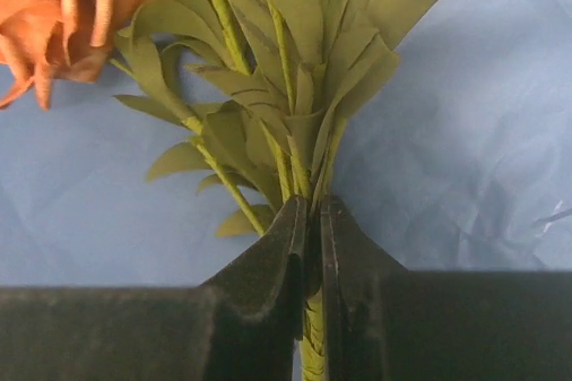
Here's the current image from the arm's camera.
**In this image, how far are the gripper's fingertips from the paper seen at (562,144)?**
About 9 cm.

